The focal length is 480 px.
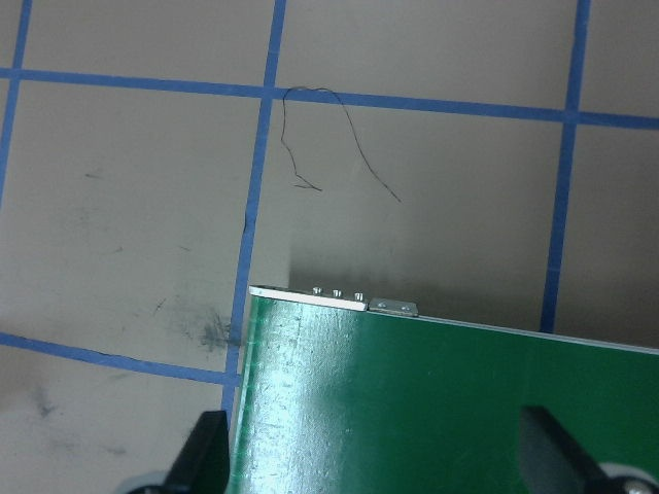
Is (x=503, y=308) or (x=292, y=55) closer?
(x=503, y=308)

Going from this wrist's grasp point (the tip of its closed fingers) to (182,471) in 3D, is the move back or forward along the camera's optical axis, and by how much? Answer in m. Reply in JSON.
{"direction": "back", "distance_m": 0.048}

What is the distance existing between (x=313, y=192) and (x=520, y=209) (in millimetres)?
164

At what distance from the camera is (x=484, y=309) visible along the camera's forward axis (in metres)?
0.370

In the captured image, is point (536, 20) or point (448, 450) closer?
point (448, 450)

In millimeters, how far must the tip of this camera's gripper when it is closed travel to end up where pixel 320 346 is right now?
159

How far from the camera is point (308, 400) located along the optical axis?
0.318m

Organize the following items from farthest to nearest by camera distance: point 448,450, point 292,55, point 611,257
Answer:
point 292,55 → point 611,257 → point 448,450

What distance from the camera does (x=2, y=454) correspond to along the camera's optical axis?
422 mm

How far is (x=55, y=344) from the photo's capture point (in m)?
0.420

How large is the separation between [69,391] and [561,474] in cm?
42.1

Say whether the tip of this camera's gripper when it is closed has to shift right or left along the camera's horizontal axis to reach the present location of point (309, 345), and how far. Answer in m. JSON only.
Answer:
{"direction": "left", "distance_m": 0.028}

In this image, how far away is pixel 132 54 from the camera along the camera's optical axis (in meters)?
0.421

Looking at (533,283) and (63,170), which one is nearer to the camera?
(533,283)

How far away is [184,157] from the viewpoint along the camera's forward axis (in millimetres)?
410

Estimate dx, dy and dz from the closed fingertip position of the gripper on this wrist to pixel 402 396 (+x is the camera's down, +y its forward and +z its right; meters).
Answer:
(0.039, 0.149, 0.032)

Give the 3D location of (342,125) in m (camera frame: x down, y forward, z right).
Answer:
(-0.100, 0.392, 0.007)

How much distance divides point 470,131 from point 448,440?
23.1 centimetres

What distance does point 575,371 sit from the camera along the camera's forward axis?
296 mm

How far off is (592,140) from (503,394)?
8.17 inches

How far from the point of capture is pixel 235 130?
405mm

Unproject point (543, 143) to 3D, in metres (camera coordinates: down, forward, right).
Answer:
(-0.080, 0.370, 0.162)

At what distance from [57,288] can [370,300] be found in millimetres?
277

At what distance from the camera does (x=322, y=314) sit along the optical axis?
1.042 ft

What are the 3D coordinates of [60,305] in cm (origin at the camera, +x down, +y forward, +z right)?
(5.2, 42.1, -24.2)

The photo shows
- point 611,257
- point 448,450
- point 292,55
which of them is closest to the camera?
point 448,450

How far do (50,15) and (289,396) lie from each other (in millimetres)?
405
